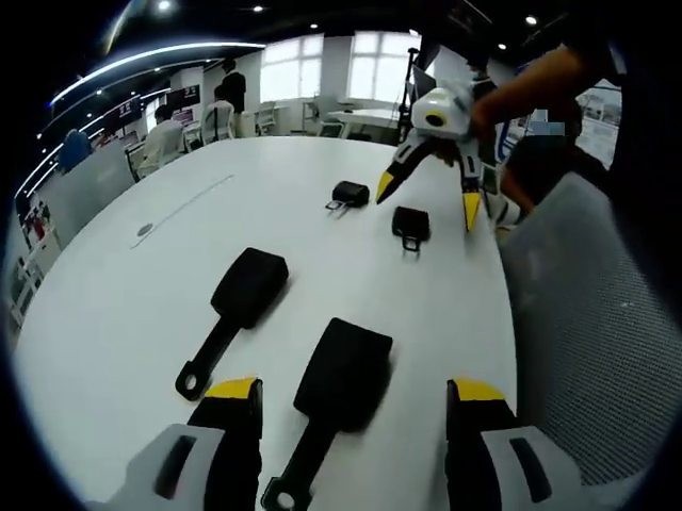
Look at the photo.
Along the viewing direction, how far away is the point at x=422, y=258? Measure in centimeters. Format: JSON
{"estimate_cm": 26.2}
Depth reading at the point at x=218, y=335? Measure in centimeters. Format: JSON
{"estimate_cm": 16.7}
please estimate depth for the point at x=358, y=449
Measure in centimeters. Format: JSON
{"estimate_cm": 11.9}
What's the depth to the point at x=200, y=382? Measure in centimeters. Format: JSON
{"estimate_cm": 13.5}
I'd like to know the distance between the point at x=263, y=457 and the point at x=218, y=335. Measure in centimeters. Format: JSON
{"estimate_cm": 10.8}
